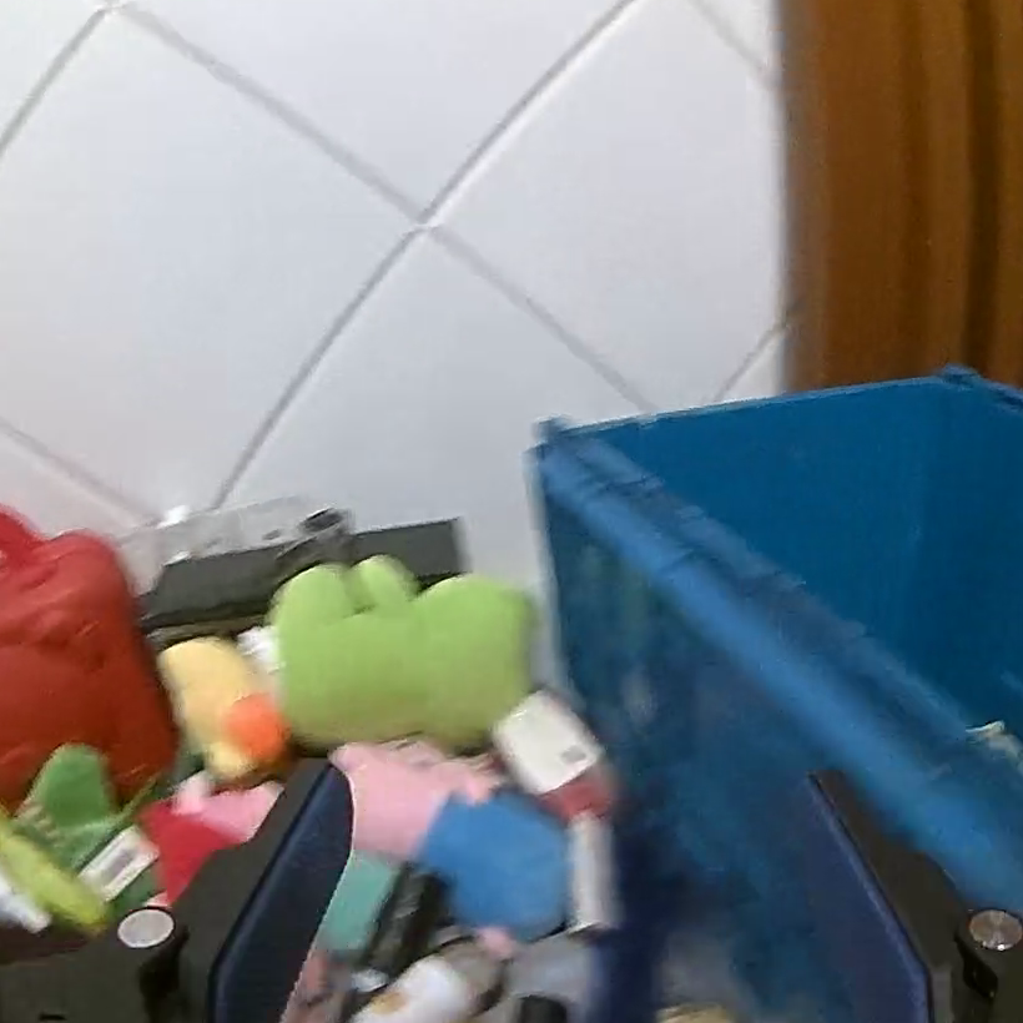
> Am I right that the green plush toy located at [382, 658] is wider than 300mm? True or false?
False
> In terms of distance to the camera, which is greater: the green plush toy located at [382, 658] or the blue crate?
green plush toy
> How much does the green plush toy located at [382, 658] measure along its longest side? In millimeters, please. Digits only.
178
